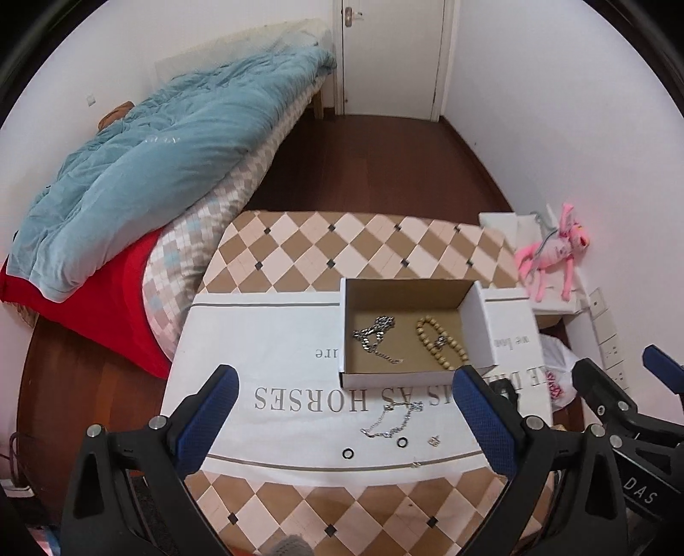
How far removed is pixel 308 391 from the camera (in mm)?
311

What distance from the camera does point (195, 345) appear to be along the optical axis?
1.120 ft

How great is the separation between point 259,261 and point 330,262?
0.397 feet

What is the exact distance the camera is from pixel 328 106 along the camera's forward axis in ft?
6.195

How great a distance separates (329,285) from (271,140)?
2.044ft

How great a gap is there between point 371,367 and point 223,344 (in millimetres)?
210

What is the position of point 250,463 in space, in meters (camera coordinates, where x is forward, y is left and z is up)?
(0.255, 0.113, -0.211)

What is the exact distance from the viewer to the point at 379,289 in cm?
33.5

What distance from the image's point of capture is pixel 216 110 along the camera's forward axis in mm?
498

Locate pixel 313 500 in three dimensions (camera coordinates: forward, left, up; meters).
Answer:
(0.232, 0.035, -0.244)

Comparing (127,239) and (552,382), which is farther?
(552,382)

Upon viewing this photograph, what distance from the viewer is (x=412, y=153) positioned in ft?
4.997

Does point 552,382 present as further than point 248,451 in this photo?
Yes

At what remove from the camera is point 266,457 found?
26.1 centimetres

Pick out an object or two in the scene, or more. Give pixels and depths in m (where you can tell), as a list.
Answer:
- blue quilt [150, 171]: 0.365 m
- open white cardboard box [481, 325]: 0.294 m
- table [299, 248]: 0.441 m
- small earring [435, 441]: 0.270 m
- thin silver chain [391, 421]
- wooden bead bracelet [440, 342]

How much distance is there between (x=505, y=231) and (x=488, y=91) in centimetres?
102.4

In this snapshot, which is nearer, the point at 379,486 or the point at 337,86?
the point at 379,486

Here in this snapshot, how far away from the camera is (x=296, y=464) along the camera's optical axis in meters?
0.258
